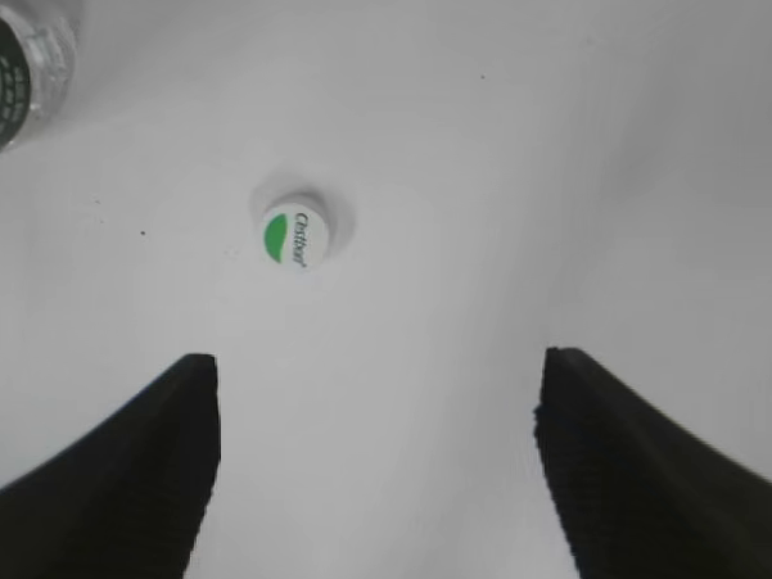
Query: Please report the distance between the lens and the bottle at [27, 21].
Result: 23.5cm
Query: Sideways move to line up with the bottle at [27, 21], please.
Result: 12.8cm to the left
Query: vertical gripper-frame offset to the bottle at [27, 21]?
Result: 5.9cm up
